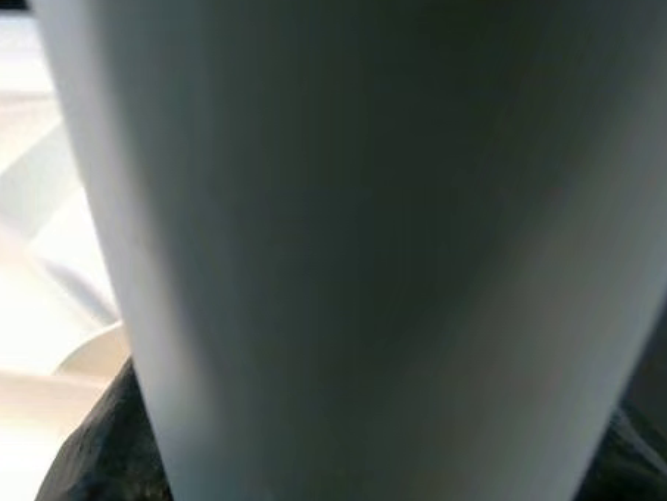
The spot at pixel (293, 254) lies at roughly 46 mm from the camera.
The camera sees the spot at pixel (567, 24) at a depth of 43 mm.
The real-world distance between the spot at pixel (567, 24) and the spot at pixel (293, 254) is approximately 25 mm.
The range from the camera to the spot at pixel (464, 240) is 47 mm.
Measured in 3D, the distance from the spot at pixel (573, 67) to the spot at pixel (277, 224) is 25 mm.
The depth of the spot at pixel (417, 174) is 44 mm.
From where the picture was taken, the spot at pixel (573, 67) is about 45 mm away.
